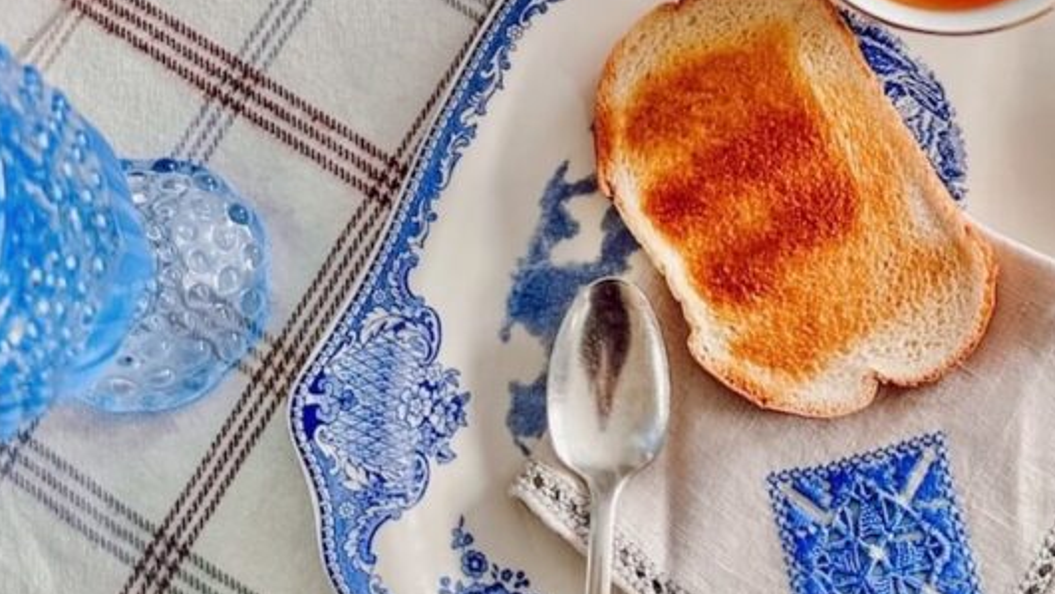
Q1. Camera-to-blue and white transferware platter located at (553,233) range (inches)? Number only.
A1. 29.8

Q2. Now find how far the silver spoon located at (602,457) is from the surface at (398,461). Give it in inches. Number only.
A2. 2.1

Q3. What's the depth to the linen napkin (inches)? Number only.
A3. 28.9

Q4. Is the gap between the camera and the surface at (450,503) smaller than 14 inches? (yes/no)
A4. no

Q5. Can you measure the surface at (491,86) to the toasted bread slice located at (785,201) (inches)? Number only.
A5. 3.2

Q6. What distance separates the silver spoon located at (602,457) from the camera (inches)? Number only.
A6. 29.0

